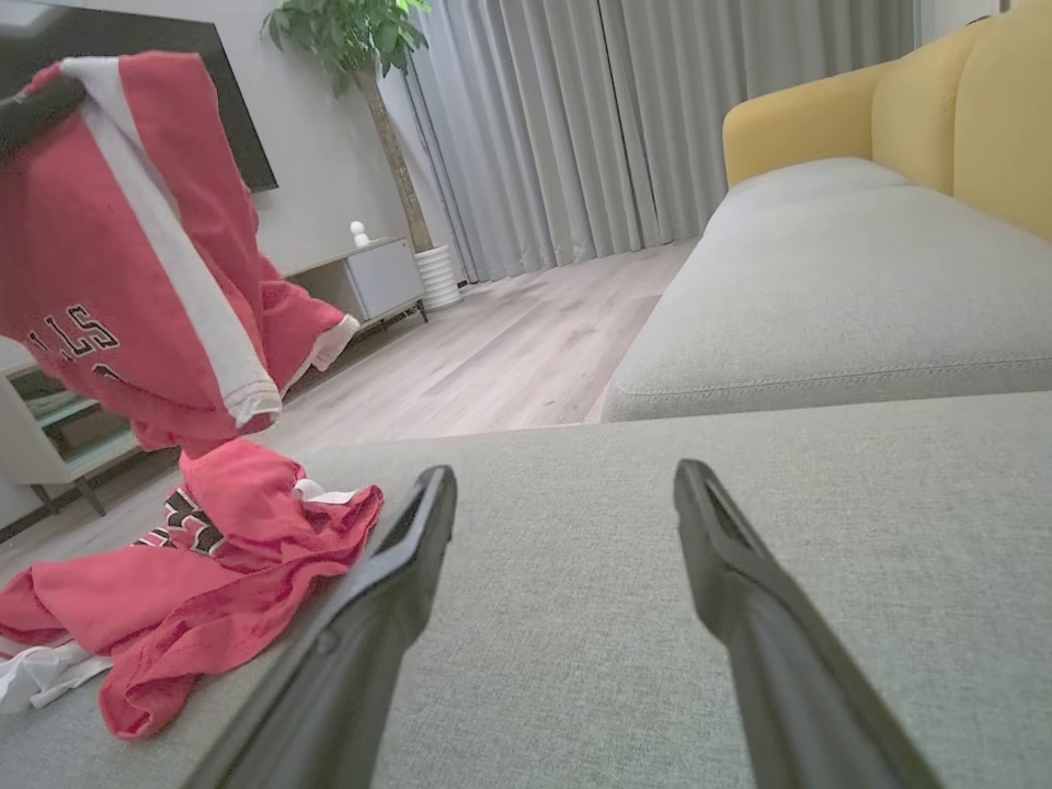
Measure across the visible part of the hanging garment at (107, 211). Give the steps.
Actual size ≈ 19.5 cm
Endpoints: (30, 82), (240, 435)
Apparent size = √((240 - 30)² + (435 - 82)²) = 411 px
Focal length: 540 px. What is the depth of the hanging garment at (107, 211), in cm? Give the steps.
Distance from the camera = focal length × actual size / apparent size = 540 × 19.5 / 411 = 25.6 cm
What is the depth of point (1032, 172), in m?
0.817
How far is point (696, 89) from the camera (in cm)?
312.8
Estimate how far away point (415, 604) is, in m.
0.084
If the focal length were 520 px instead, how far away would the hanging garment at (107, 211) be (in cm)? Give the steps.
Distance from the camera = focal length × actual size / apparent size = 520 × 19.5 / 411 = 24.7 cm
